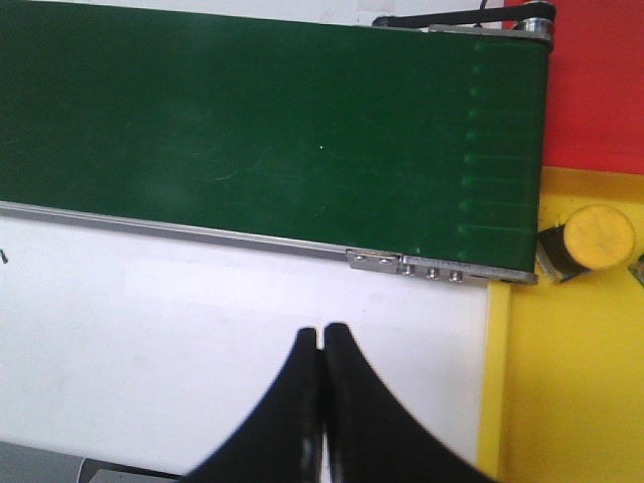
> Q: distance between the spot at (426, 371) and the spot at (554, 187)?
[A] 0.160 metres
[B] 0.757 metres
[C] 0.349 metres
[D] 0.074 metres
[A] 0.160 metres
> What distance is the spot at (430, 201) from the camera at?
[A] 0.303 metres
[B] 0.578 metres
[A] 0.303 metres
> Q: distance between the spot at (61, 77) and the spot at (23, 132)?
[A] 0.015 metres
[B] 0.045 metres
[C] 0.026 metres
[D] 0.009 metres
[B] 0.045 metres
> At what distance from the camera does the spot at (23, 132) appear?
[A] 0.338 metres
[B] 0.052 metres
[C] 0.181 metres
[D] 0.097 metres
[A] 0.338 metres
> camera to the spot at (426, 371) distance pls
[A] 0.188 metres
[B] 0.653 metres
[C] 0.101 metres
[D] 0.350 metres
[D] 0.350 metres
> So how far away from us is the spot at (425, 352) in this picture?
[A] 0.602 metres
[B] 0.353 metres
[B] 0.353 metres
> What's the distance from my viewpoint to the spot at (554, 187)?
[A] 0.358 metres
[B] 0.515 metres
[A] 0.358 metres
